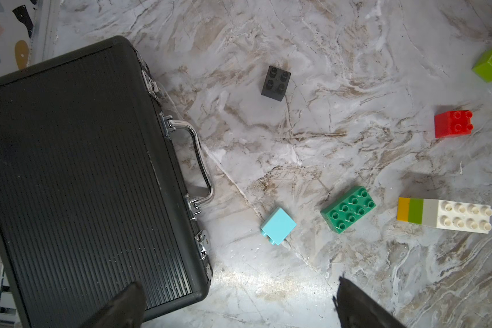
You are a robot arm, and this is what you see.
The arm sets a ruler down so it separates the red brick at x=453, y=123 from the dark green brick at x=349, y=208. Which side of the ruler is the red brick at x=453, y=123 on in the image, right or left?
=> right
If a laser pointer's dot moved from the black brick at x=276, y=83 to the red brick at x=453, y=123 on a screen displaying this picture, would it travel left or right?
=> right
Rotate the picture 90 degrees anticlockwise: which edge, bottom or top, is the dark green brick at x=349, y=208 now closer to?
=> top
